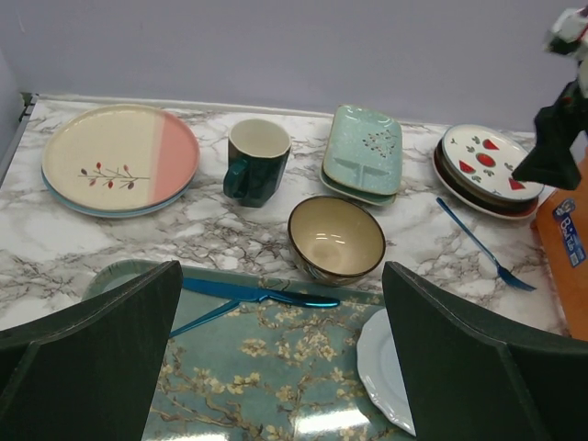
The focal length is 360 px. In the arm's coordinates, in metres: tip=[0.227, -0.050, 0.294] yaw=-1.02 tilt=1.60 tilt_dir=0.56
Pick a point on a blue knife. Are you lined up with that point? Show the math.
Blue knife: at (237, 293)
Going straight down, the gripper lands at: (233, 426)
Gap right in the image ≈ -0.012 m
Gap up in the image ≈ 0.146 m
Image right, in the arm's axes = (cos(yaw), sin(yaw)) = (cos(-1.02), sin(-1.02)) = (0.523, -0.852)
Image up, in the arm's axes = (-sin(yaw), cos(yaw)) = (0.852, 0.523)
Move = gap right × image right + gap up × image up = -0.012 × (0.523, -0.852) + 0.146 × (0.852, 0.523) = (0.118, 0.087) m
New position = tip + move = (0.227, -0.050) + (0.118, 0.087) = (0.345, 0.037) m
Distance to move = √(0.118² + 0.087²) = 0.147 m
Lined up (within 0.02 m)? 0.147 ≥ 0.02, so no
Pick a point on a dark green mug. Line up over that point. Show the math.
Dark green mug: at (260, 144)
Going straight down, the gripper lands at: (233, 426)
Gap right in the image ≈ -0.007 m (as if seen from straight overhead; perspective puts the point's pixel right of the landing spot)
Gap up in the image ≈ 0.309 m
Image right, in the arm's axes = (cos(yaw), sin(yaw)) = (cos(-1.02), sin(-1.02)) = (0.523, -0.852)
Image up, in the arm's axes = (-sin(yaw), cos(yaw)) = (0.852, 0.523)
Move = gap right × image right + gap up × image up = -0.007 × (0.523, -0.852) + 0.309 × (0.852, 0.523) = (0.260, 0.168) m
New position = tip + move = (0.227, -0.050) + (0.260, 0.168) = (0.487, 0.118) m
Distance to move = √(0.260² + 0.168²) = 0.310 m
Already lined up (within 0.02 m)? 0.310 ≥ 0.02, so no
